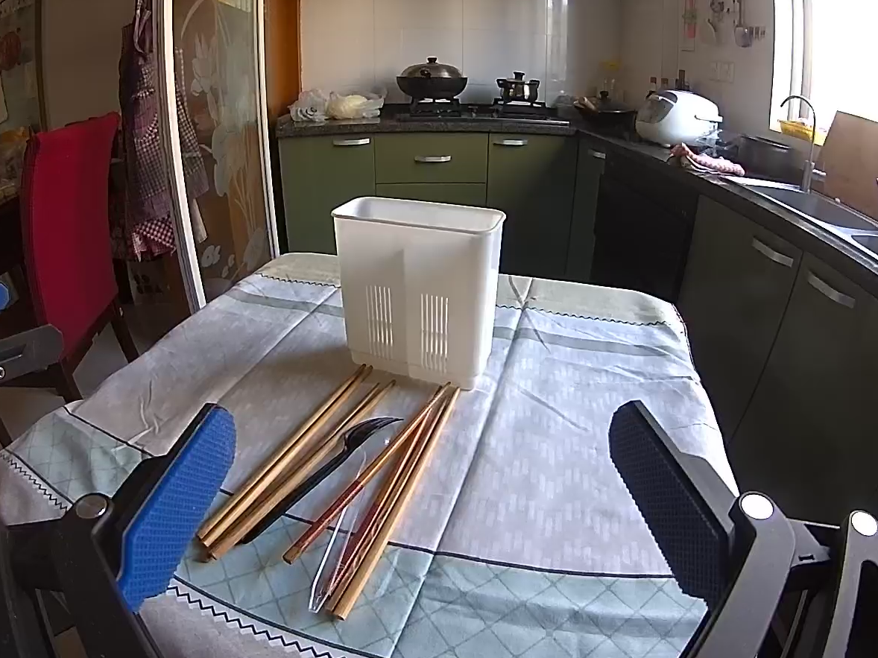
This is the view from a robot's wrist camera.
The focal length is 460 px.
Teleop here, how wide is the white bin @ (417, 264) so I can set the jaws? Give it in cm. Write numbers in words.
fourteen centimetres
Where along the depth axis is the white bin @ (417, 264), counting from the camera? Give it in cm. Write numbers in words.
thirty-eight centimetres
